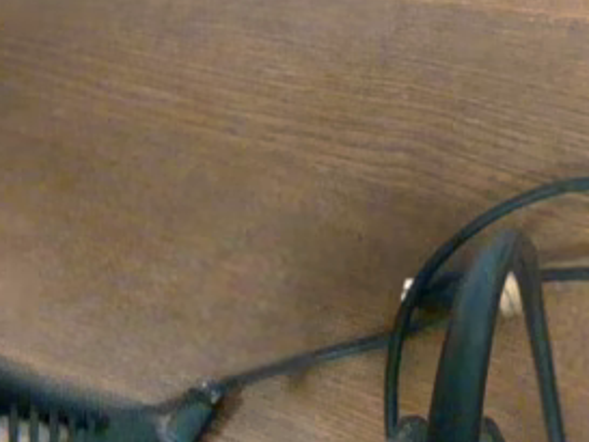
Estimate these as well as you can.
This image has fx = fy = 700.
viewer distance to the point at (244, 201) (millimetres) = 367
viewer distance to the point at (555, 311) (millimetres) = 269
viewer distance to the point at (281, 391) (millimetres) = 314
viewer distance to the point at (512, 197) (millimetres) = 299
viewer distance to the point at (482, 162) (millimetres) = 313
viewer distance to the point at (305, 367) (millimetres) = 313
